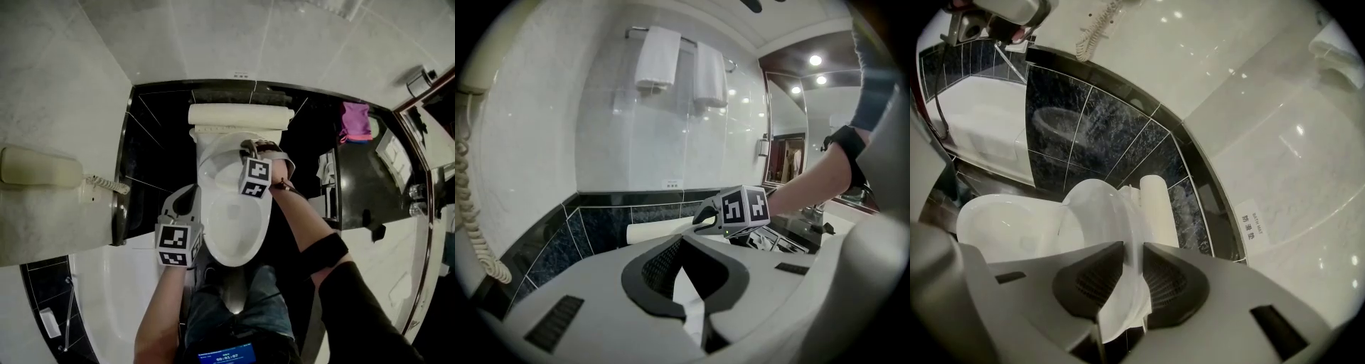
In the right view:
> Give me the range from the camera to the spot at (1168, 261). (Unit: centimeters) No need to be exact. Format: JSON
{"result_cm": 7}
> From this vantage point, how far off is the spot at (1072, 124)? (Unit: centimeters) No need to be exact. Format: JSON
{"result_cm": 38}
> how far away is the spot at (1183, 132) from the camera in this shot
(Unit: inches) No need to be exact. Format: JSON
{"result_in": 15}
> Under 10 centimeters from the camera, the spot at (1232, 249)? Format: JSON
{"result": false}
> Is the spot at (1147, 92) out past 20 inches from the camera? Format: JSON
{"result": false}
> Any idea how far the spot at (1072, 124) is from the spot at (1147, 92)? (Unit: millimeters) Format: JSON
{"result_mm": 294}
